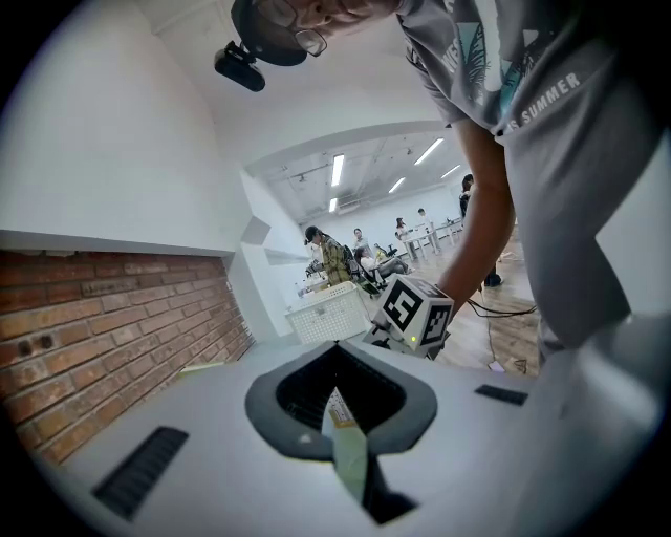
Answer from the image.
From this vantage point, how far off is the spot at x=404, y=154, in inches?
about 136.3 in
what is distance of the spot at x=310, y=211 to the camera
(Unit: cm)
about 479.9 cm
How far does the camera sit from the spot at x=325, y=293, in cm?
about 90.3 cm
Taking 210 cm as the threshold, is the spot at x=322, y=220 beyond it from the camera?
yes
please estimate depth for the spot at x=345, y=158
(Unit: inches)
about 122.9 in
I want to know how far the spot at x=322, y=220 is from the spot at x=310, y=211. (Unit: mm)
about 511 mm
